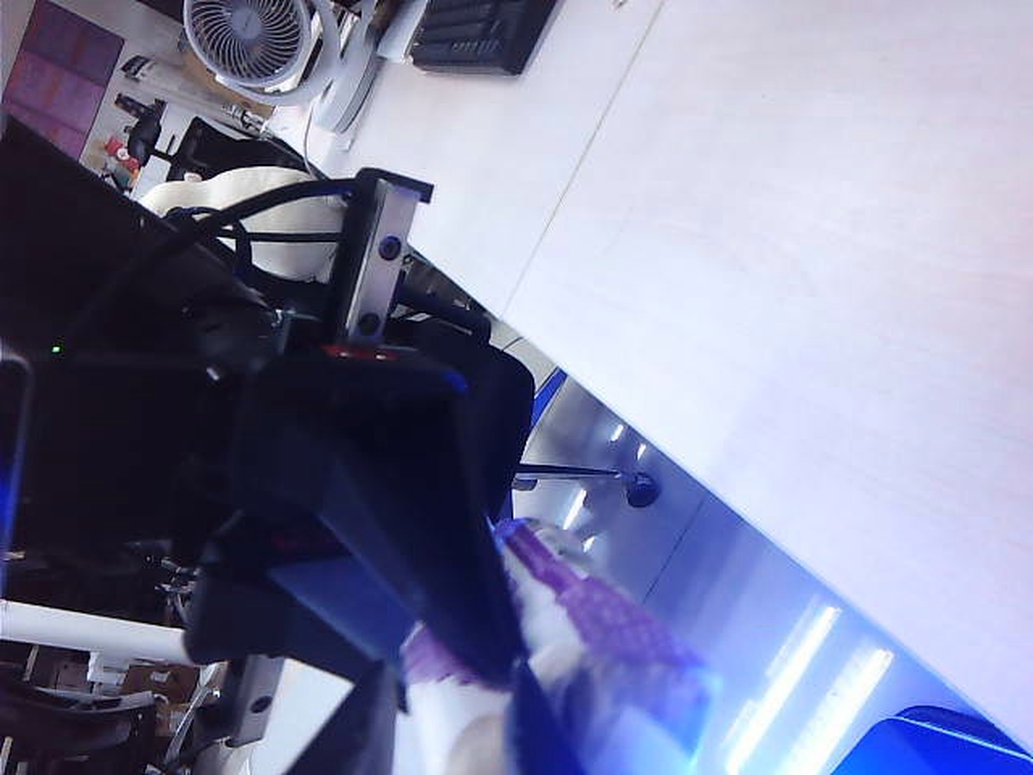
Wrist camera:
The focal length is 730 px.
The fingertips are 19.6 centimetres off the work surface.
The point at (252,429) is 21.2 centimetres above the work surface.
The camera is 24.8 centimetres above the work surface.
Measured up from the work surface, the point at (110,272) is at 25.1 centimetres.
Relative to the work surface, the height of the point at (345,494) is 19.3 centimetres.
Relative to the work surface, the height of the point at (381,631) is 17.3 centimetres.
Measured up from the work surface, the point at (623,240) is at 0.0 centimetres.
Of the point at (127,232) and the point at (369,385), the point at (127,232) is higher.
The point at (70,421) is 24.6 centimetres above the work surface.
